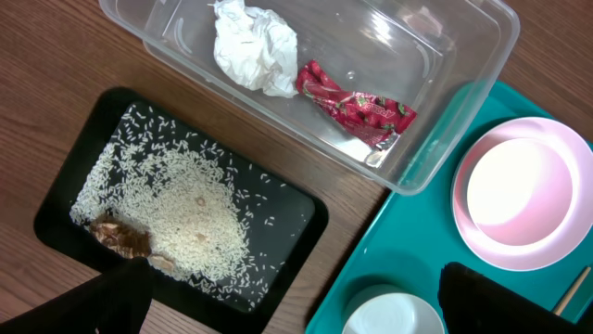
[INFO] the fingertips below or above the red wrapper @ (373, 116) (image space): below
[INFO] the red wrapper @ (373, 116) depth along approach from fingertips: 230 millimetres
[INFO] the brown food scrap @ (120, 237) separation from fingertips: 307 millimetres
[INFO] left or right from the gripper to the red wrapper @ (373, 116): right
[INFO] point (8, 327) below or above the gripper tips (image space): below
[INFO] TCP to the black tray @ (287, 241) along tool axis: 217 millimetres
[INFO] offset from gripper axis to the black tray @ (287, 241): left: 11 millimetres, then down: 168 millimetres
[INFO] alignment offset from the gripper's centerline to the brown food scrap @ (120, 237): left: 194 millimetres, then down: 142 millimetres
